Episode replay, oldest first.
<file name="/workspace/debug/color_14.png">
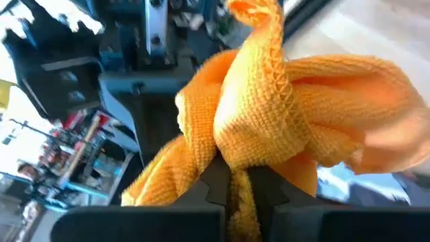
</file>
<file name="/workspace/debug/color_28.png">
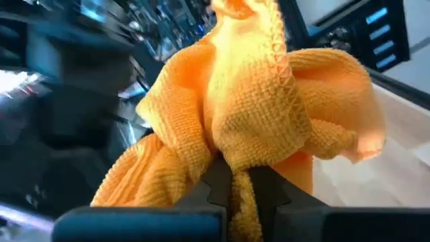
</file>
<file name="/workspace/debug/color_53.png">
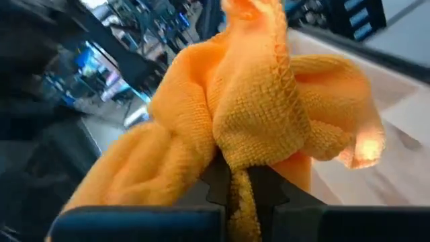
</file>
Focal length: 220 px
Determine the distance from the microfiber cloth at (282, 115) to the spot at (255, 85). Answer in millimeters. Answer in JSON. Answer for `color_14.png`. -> {"answer_mm": 15}
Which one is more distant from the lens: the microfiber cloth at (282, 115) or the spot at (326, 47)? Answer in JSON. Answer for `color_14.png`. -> {"answer": "spot at (326, 47)"}
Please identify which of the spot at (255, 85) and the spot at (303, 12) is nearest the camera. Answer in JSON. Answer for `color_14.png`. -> {"answer": "spot at (255, 85)"}
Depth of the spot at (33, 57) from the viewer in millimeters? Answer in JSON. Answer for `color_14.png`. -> {"answer_mm": 123}
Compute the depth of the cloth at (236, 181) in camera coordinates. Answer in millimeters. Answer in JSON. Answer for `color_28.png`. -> {"answer_mm": 79}
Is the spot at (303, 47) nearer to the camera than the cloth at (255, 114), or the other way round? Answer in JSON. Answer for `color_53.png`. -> {"answer": "cloth at (255, 114)"}
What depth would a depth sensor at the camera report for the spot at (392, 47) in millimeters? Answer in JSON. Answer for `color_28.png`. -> {"answer_mm": 583}
